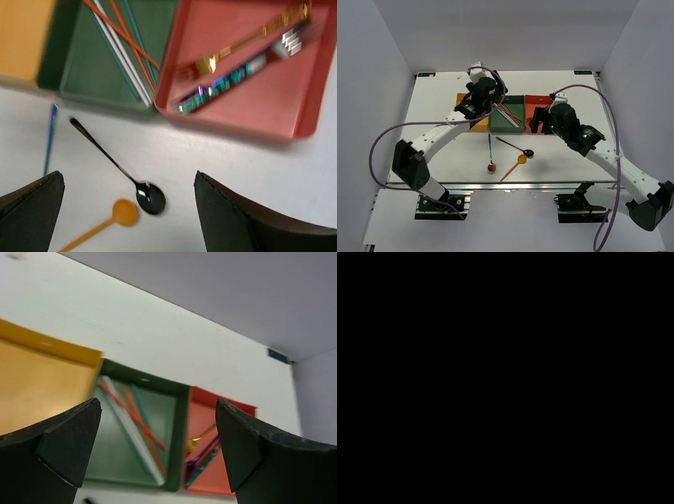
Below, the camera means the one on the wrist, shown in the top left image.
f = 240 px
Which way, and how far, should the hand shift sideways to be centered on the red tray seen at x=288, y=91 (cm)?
right 20.2
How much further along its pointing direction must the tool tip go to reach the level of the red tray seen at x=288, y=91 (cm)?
18.2
